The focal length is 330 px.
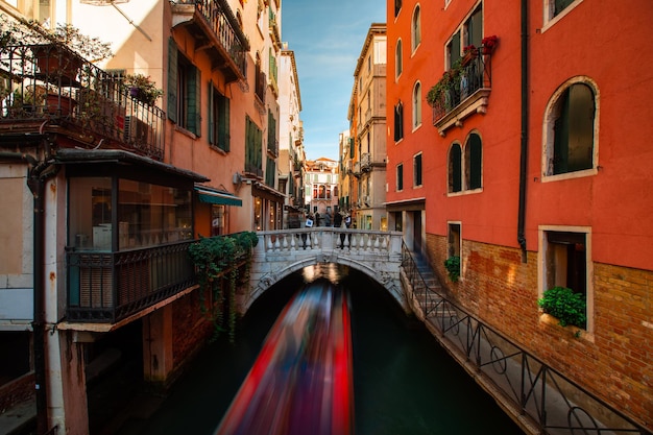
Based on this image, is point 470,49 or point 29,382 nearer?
point 29,382

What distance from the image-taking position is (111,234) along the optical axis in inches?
187

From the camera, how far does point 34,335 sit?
4.48m

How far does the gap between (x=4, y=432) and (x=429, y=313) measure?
29.0 ft

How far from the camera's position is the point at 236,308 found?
1155 centimetres

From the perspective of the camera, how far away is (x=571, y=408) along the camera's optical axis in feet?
13.3

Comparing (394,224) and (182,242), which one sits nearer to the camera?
(182,242)

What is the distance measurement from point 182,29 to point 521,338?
9.90m

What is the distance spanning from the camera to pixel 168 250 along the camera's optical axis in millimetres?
5953

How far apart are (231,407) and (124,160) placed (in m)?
5.91

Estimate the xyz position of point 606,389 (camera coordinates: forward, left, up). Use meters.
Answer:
(4.57, -3.92, -2.41)

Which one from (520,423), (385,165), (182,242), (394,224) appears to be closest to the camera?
(520,423)

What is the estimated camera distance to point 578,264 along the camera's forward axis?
17.5 ft

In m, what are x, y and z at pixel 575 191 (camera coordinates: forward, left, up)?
(5.09, -3.88, 0.41)

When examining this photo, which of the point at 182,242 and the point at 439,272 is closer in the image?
the point at 182,242

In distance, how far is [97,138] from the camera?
4.84 m

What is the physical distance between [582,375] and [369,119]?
18.8m

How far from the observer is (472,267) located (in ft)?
28.2

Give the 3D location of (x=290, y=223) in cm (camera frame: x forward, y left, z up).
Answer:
(3088, 340, -59)

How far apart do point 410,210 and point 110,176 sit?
38.7 feet

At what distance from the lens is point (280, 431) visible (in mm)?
5984

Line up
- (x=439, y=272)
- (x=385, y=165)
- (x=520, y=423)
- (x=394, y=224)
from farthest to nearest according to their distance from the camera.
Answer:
(x=385, y=165) → (x=394, y=224) → (x=439, y=272) → (x=520, y=423)

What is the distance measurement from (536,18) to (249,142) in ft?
32.8
